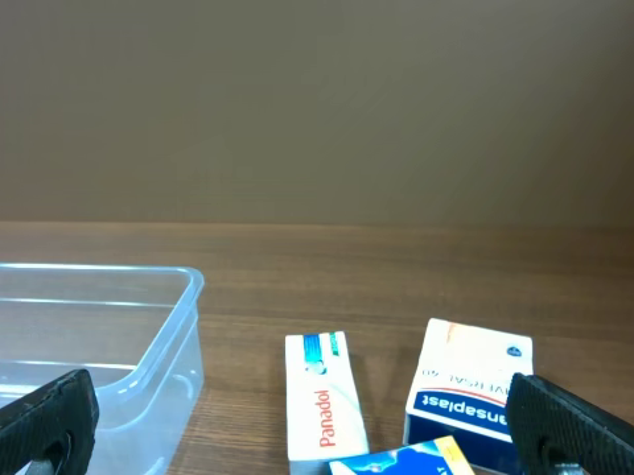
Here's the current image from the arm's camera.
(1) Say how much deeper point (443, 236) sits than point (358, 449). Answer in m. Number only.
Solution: 0.324
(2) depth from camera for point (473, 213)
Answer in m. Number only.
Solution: 0.615
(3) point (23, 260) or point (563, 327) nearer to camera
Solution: point (563, 327)
